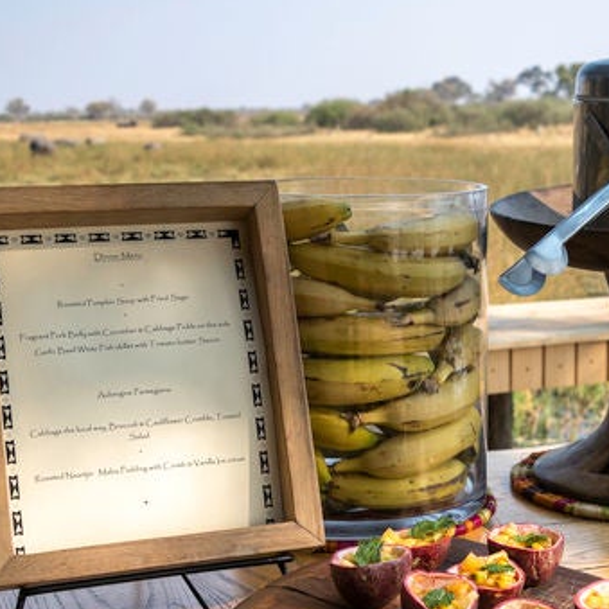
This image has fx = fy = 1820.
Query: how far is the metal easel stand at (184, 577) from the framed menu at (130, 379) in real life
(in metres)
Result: 0.2
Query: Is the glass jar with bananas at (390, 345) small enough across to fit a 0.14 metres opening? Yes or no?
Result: no
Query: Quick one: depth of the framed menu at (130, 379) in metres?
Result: 1.6
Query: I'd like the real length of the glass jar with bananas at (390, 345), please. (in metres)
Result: 0.3
